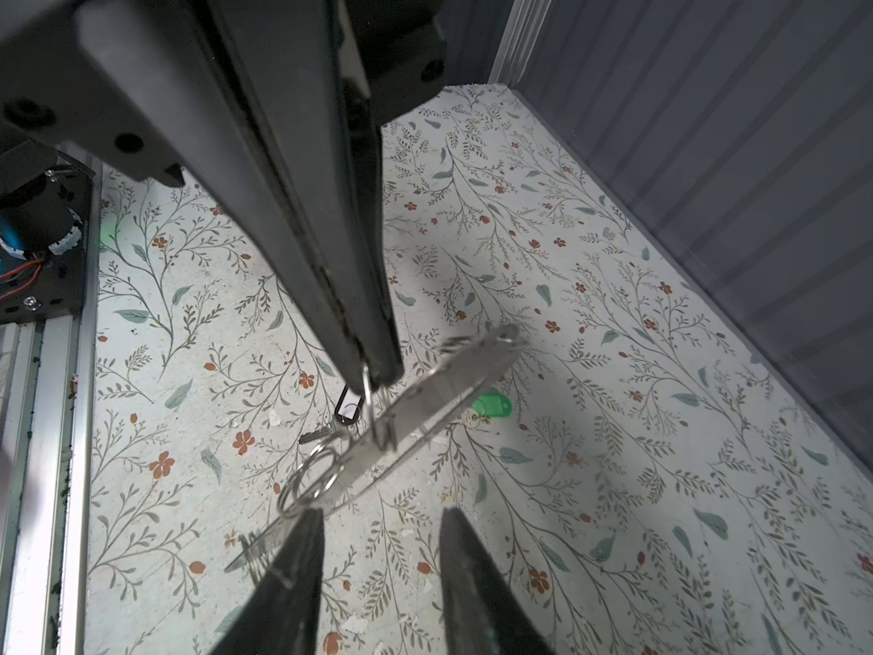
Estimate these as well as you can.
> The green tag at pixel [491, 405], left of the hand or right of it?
Right.
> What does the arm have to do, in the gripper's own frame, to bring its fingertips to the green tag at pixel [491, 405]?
Right 4.3 inches, down 5.9 inches, forward 8.9 inches.
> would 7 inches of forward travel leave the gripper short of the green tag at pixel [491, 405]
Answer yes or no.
Yes.
